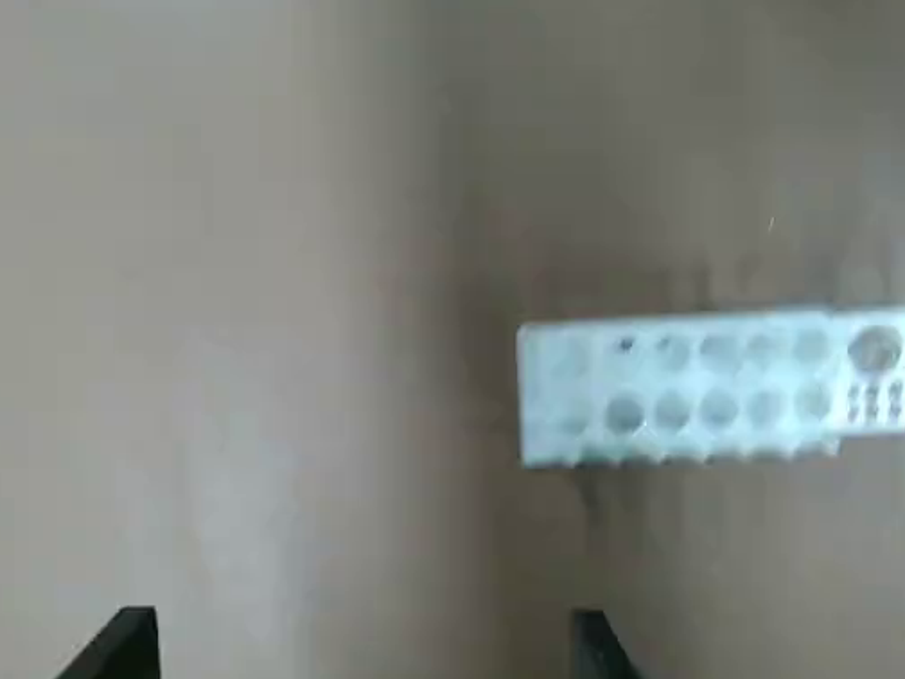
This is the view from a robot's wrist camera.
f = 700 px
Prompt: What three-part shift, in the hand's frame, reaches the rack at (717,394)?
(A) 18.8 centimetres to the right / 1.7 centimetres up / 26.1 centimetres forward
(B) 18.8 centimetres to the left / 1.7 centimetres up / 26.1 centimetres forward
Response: (A)

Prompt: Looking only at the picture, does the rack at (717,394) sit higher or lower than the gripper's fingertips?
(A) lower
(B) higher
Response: (B)

